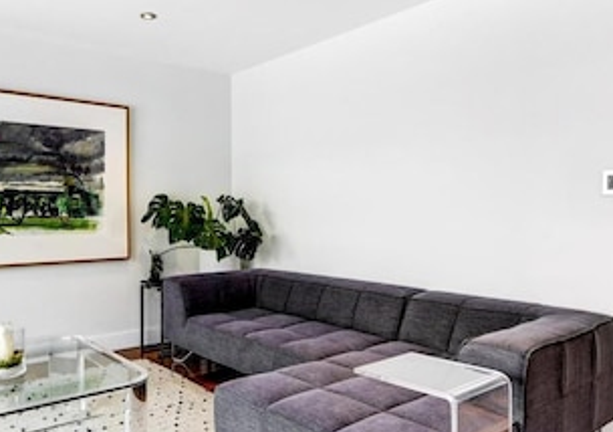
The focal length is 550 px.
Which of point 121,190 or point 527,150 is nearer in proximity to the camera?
point 527,150

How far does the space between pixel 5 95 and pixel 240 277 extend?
2.16 meters

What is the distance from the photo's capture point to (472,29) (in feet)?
10.9

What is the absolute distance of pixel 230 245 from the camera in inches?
178

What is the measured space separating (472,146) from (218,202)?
90.1 inches

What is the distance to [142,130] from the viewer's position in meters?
4.43

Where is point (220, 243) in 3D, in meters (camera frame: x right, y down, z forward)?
(-0.73, 0.23, 4.42)

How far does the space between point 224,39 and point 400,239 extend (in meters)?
1.94

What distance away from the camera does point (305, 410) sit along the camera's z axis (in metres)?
2.04

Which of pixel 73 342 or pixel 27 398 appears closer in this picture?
pixel 27 398

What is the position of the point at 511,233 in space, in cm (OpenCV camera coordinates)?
(109, 10, 315)

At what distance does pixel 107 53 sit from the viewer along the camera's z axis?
4.22m

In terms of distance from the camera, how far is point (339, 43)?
4.13 metres

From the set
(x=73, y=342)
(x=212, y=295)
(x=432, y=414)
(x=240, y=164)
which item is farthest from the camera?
(x=240, y=164)

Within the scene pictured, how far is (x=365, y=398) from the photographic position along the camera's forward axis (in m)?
2.20

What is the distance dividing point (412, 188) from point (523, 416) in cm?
180

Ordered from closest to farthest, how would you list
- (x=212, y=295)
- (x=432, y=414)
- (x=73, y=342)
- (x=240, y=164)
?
(x=432, y=414) → (x=73, y=342) → (x=212, y=295) → (x=240, y=164)

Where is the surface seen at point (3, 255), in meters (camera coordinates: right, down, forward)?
(-2.18, 0.28, 3.65)

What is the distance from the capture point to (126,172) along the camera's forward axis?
4.31 metres

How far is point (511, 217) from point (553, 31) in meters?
0.96

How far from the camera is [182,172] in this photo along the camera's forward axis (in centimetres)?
471

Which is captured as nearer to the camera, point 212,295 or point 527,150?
point 527,150

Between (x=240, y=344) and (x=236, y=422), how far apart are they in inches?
42.2
